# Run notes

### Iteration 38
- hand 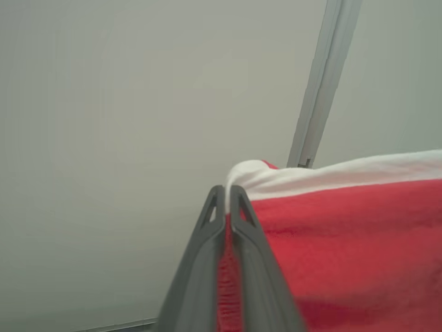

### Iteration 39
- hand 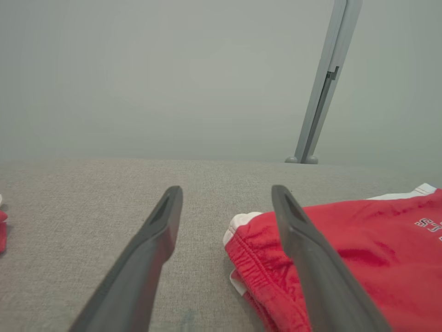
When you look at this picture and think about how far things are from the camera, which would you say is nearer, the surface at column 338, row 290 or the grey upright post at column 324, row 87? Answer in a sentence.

Between the surface at column 338, row 290 and the grey upright post at column 324, row 87, the one more in the foreground is the surface at column 338, row 290.

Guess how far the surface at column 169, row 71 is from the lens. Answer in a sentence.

The depth of the surface at column 169, row 71 is 0.565 m.

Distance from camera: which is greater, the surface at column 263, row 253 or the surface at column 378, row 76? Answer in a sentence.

Between the surface at column 263, row 253 and the surface at column 378, row 76, the object deeper in the scene is the surface at column 378, row 76.

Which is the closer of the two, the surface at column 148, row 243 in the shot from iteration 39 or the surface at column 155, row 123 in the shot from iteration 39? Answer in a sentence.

Checking the surface at column 148, row 243 in the shot from iteration 39 against the surface at column 155, row 123 in the shot from iteration 39, the one with less depth is the surface at column 148, row 243 in the shot from iteration 39.

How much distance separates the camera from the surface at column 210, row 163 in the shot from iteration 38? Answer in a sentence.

The depth of the surface at column 210, row 163 in the shot from iteration 38 is 0.422 m.

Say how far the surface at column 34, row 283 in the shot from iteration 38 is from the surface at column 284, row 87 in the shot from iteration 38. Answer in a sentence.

The straight-line distance between the surface at column 34, row 283 in the shot from iteration 38 and the surface at column 284, row 87 in the shot from iteration 38 is 0.587 m.

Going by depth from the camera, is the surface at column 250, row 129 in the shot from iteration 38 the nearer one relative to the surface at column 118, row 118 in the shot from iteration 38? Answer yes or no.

no

